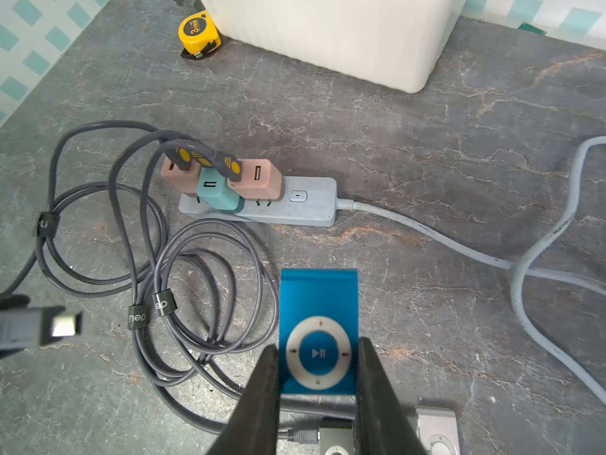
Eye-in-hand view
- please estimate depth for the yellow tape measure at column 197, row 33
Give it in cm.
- 36.1 centimetres
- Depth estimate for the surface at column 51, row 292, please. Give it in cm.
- 32.6 centimetres
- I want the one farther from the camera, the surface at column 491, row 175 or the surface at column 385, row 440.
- the surface at column 491, row 175
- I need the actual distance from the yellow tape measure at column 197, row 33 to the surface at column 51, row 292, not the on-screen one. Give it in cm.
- 37.0 centimetres
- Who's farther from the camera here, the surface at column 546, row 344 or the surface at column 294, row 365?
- the surface at column 546, row 344
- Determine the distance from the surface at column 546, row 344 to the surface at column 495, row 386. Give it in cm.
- 5.1 centimetres
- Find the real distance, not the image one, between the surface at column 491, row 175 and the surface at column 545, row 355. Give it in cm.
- 15.5 centimetres
